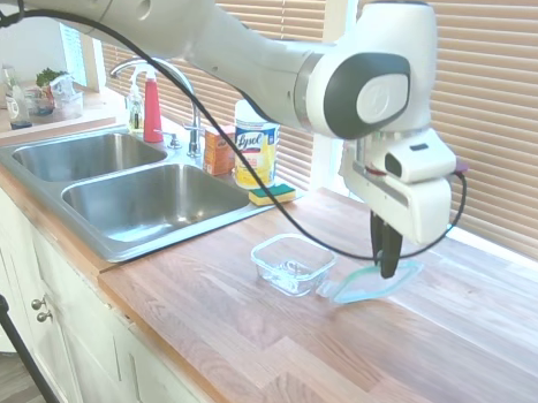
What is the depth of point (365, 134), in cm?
46.2
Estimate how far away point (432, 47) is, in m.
0.472
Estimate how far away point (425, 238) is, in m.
0.511
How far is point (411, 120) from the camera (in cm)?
50.4
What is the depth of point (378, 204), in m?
0.593
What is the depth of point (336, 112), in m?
0.439
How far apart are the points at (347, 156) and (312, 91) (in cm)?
22.1
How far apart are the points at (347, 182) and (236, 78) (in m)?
0.254
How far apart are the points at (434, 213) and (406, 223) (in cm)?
4.2
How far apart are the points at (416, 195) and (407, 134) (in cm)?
7.1
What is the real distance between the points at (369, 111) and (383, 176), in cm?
12.8
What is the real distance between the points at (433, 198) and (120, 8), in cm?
36.5
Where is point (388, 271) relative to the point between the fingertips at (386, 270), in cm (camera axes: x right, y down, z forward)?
0.0, 0.1, -1.0
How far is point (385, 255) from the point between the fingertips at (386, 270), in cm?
4.1
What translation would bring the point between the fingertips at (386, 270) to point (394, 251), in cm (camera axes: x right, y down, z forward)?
0.0, -2.7, -3.3
